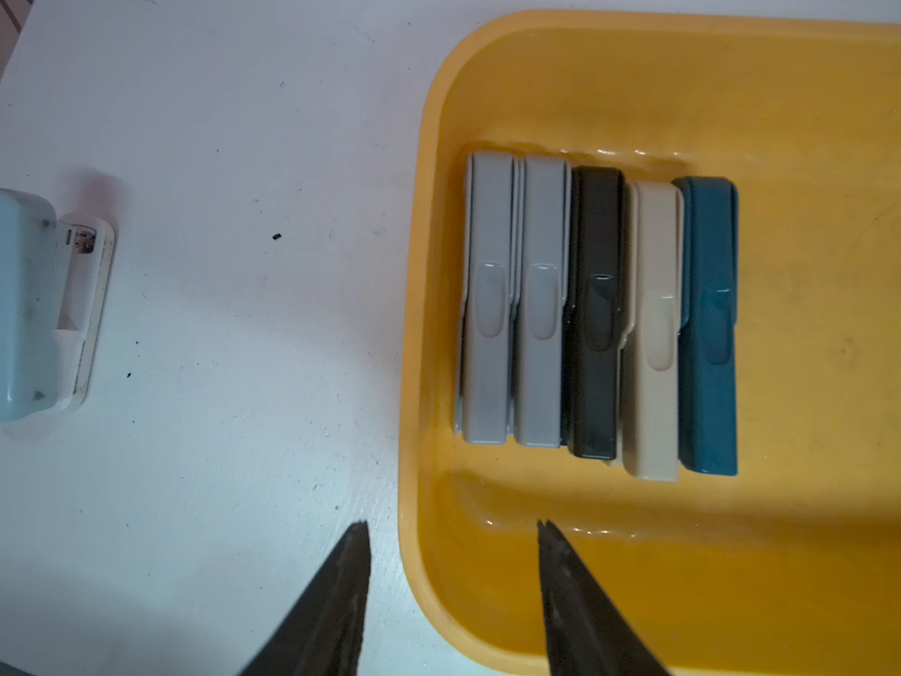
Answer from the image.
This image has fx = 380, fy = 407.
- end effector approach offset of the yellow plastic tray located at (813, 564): 64 millimetres
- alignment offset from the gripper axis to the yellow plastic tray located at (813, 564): Right 195 millimetres and down 106 millimetres
